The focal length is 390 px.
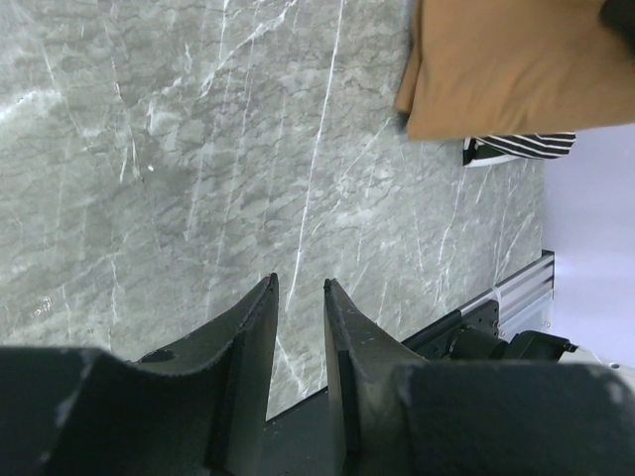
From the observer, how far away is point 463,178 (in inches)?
19.59

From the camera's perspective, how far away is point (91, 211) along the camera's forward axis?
0.262 metres

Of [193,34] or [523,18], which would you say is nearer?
[193,34]

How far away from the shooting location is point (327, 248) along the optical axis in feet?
1.269

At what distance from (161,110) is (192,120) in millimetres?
23

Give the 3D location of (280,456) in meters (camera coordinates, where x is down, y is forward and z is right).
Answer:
(0.219, 0.391, -0.036)

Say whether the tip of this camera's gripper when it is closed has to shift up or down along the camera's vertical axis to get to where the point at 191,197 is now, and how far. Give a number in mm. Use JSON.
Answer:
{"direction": "up", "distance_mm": 51}

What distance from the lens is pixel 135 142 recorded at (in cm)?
27.1

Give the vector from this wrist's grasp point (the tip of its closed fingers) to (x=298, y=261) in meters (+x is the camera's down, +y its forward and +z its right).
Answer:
(0.002, 0.219, -0.011)

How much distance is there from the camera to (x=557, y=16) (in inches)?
11.52

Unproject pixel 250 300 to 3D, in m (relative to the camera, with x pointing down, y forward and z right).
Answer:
(0.018, 0.117, -0.020)

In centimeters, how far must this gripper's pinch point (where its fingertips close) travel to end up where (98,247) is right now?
18.8

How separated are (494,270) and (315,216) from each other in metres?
0.345

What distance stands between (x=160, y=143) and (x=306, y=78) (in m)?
0.141

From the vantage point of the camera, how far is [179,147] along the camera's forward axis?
0.948 ft

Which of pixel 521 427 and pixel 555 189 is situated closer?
pixel 521 427

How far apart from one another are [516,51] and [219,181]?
26.2 centimetres

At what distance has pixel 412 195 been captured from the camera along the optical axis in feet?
1.464

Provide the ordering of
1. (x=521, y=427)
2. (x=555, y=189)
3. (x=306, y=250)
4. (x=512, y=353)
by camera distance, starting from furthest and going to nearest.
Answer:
(x=555, y=189) > (x=512, y=353) > (x=306, y=250) > (x=521, y=427)

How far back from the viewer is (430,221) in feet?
1.550

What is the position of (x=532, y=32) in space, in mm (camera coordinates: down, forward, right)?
(-164, 303, 171)

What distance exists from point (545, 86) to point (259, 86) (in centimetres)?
22.5

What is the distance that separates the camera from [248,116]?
31.7 cm

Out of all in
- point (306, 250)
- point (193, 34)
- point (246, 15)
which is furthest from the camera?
point (306, 250)

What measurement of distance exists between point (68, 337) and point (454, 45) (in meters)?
0.393

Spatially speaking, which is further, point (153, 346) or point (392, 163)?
point (392, 163)

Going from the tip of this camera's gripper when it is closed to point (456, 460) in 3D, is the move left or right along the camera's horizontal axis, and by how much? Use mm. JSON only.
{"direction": "right", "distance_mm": 16}
